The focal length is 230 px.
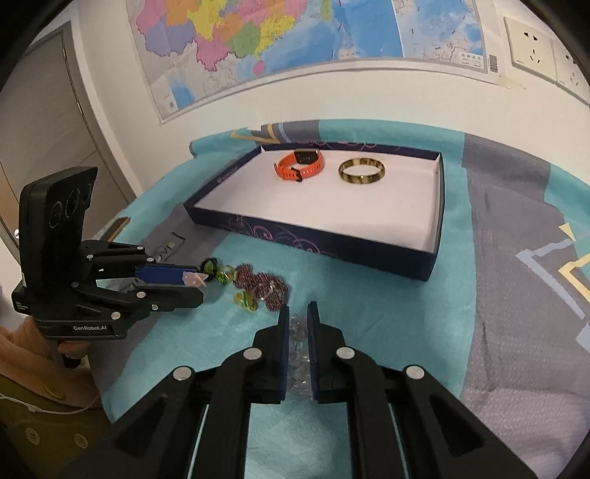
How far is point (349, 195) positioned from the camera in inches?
9.77

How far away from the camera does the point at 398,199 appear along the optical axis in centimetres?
22.5

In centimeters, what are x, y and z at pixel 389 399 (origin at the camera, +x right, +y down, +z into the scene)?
(3.4, 5.3, 6.5)

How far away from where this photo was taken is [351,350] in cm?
8.0

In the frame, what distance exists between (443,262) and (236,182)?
0.304 meters

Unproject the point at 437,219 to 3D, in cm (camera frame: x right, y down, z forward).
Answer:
(12.9, -3.3, 17.6)

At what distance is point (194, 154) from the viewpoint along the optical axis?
59.5cm

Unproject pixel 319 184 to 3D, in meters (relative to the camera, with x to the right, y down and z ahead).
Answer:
(0.029, -0.090, 0.278)

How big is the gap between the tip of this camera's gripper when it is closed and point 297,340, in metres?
0.015

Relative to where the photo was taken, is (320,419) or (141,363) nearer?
(320,419)

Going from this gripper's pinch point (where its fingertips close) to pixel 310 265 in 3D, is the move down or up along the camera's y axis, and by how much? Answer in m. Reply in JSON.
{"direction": "up", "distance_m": 0.027}

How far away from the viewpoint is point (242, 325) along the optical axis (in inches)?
6.64

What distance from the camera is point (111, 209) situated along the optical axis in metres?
1.063

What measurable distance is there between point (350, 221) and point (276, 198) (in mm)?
107

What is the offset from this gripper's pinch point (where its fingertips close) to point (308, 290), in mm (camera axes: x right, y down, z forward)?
(8, -8, 47)

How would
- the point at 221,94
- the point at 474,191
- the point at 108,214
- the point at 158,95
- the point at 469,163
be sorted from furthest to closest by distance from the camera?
the point at 108,214 > the point at 158,95 > the point at 221,94 > the point at 469,163 > the point at 474,191

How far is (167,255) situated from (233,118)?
39.8 cm

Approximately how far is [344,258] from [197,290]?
0.121 meters

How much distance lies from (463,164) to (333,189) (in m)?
0.227

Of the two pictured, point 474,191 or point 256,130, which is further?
point 256,130

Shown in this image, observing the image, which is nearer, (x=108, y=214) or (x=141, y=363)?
(x=141, y=363)

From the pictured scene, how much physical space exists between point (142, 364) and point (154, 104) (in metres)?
0.841

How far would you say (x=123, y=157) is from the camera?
3.329 feet

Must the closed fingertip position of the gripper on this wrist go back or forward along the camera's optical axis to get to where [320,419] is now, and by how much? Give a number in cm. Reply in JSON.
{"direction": "back", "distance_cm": 2.1}

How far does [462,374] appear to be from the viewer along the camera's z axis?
0.324 feet

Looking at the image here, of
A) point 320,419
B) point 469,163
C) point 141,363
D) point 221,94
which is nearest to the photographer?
point 320,419

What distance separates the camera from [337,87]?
309mm
